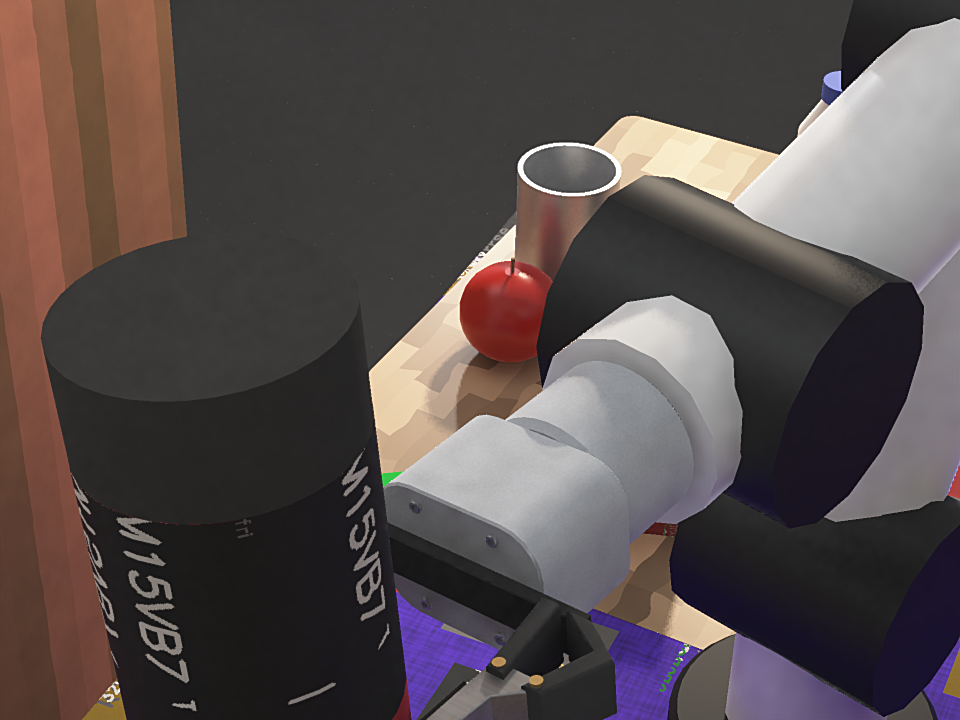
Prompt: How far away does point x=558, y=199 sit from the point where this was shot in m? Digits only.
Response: 1.31

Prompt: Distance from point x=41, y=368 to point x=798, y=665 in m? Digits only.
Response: 0.85

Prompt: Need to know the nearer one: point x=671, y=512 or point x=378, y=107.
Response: point x=671, y=512

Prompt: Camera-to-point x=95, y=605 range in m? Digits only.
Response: 1.81

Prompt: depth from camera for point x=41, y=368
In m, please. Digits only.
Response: 1.62

